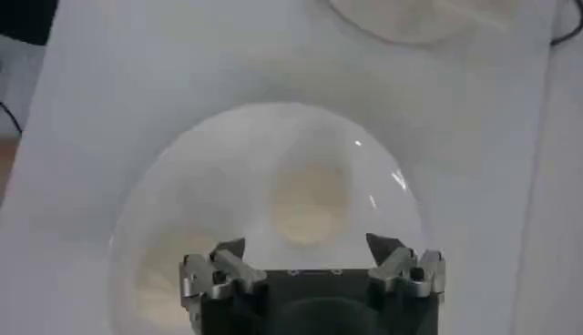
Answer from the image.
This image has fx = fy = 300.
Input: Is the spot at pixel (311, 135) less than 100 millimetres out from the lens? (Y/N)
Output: N
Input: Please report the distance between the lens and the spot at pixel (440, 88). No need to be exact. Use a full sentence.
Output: The estimated depth of the spot at pixel (440, 88) from the camera is 368 millimetres.
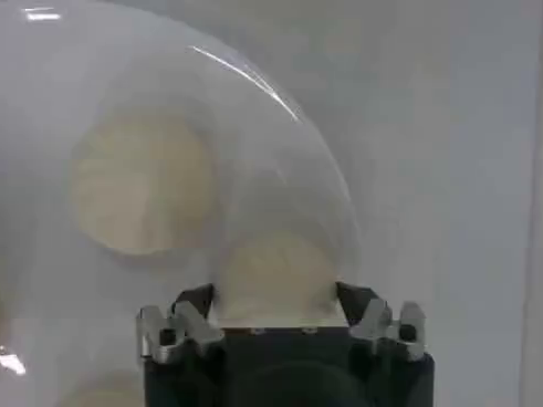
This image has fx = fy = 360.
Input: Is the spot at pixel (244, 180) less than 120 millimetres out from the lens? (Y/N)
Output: N
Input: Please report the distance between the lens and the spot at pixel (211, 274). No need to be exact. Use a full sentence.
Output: The estimated depth of the spot at pixel (211, 274) from the camera is 221 millimetres.
